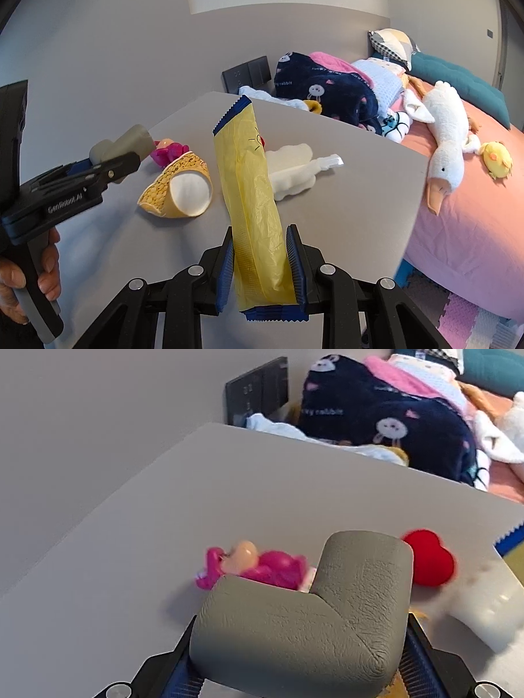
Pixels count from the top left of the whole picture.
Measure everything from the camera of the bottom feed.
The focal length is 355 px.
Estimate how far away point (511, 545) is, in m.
0.155
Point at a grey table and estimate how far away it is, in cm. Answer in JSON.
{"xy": [73, 591], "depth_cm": 22.4}
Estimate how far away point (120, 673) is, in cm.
18.4
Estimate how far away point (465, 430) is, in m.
0.518
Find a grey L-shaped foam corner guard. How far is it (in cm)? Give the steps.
Location: (303, 625)
Edges: (205, 599), (406, 631)
Span in pixels = sqrt((406 - 205)^2 + (631 - 599)^2) = 204 px
Physical span: about 5.8 cm
Depth = focal length * physical span / span in pixels = 355 * 5.8 / 204 = 10.1 cm
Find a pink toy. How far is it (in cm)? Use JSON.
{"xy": [252, 564], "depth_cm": 20.9}
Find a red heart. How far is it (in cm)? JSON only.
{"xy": [429, 561], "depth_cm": 23.7}
